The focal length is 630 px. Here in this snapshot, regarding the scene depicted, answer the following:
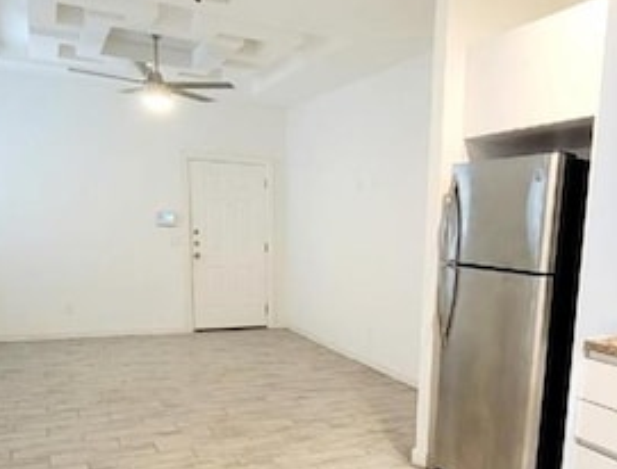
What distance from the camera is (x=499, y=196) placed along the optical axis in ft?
8.88

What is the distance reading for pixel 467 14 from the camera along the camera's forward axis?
322cm

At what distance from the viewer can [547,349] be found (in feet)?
8.18

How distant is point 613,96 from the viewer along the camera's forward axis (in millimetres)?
2422

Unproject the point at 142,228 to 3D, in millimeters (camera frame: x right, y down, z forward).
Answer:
(-1746, 4, 7205)

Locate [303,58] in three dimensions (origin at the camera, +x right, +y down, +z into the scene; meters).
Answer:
(0.01, -1.43, 5.61)

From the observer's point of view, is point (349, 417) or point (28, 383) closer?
point (349, 417)

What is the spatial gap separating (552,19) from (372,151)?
325 cm

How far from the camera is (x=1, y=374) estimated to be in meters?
5.40

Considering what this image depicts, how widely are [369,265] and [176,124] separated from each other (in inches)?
112

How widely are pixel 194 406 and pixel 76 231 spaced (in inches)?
127

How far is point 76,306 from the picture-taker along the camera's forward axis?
7.01 m

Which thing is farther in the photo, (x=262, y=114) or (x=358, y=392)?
(x=262, y=114)

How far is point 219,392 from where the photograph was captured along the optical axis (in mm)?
4856

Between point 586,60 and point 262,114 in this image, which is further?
point 262,114

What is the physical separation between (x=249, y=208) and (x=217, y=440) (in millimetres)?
4178

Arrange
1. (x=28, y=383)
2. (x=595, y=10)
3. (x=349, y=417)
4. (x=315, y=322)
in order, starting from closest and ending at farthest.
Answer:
(x=595, y=10)
(x=349, y=417)
(x=28, y=383)
(x=315, y=322)

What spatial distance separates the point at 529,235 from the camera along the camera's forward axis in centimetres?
253

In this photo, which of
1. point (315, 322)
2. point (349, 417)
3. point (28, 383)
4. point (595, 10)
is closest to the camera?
point (595, 10)

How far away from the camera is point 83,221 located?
702 centimetres

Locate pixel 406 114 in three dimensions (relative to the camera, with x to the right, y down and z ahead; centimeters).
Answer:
(85, -95, 533)

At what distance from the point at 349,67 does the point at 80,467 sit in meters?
3.88

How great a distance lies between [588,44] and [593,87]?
17 centimetres
